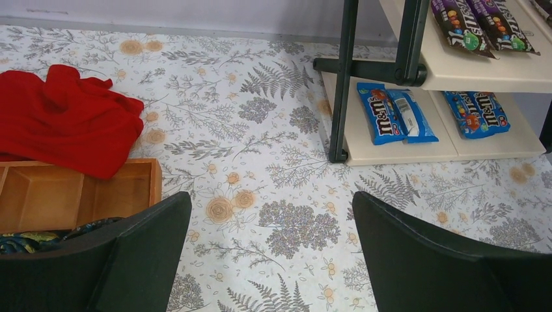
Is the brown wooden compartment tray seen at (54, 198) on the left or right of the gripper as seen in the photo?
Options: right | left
left
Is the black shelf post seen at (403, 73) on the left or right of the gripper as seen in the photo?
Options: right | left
right
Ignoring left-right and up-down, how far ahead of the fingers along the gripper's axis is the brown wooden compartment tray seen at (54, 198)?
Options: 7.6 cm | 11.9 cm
11.9 cm
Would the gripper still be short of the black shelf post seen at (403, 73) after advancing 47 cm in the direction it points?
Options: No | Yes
No
